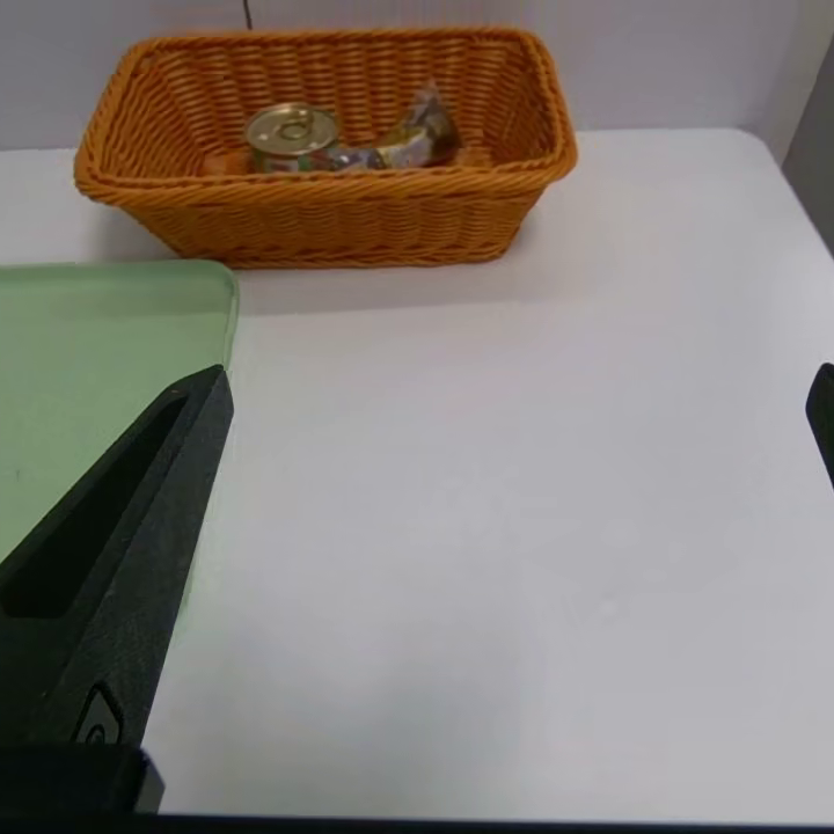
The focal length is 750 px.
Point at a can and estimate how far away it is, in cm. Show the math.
Location: (293, 129)
Endpoints: (246, 138), (337, 135)
Size in pixels = √((337 - 246)² + (138 - 135)²) = 91 px
True size ≈ 6.1 cm
Depth = focal length · true size / size in pixels = 750 · 6.1 / 91 = 50.3 cm
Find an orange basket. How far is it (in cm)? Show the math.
Location: (428, 216)
Endpoints: (77, 154), (574, 143)
Size in pixels = √((574 - 77)² + (154 - 143)²) = 497 px
True size ≈ 28.8 cm
Depth = focal length · true size / size in pixels = 750 · 28.8 / 497 = 43.5 cm
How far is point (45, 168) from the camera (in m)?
0.561
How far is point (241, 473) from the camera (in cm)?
39.3
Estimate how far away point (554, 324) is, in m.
0.464
